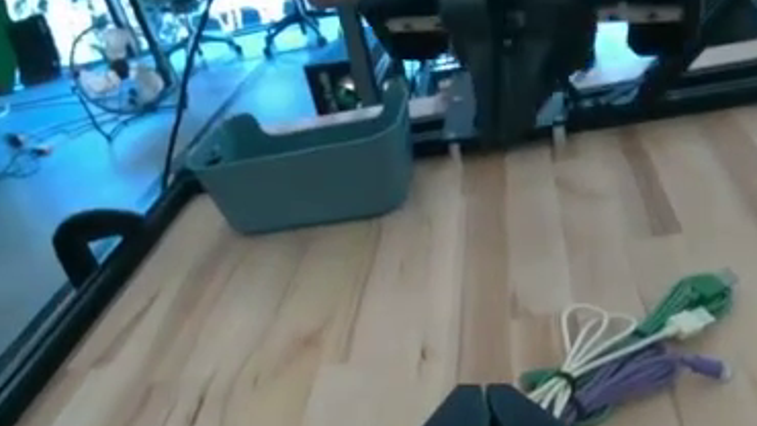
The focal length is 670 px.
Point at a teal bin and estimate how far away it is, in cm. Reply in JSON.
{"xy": [324, 175], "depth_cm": 61.1}
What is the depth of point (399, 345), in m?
0.469
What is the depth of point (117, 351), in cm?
54.1
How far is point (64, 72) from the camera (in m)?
4.605
